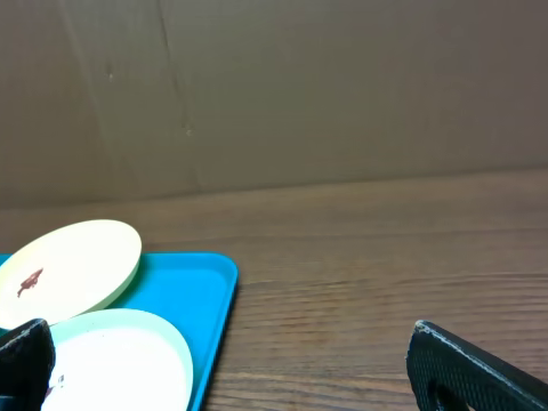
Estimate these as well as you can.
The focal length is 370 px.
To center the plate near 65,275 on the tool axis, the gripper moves 8.2 inches to the left and 8.0 inches down.
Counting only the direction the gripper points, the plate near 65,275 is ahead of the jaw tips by 12.3 inches.
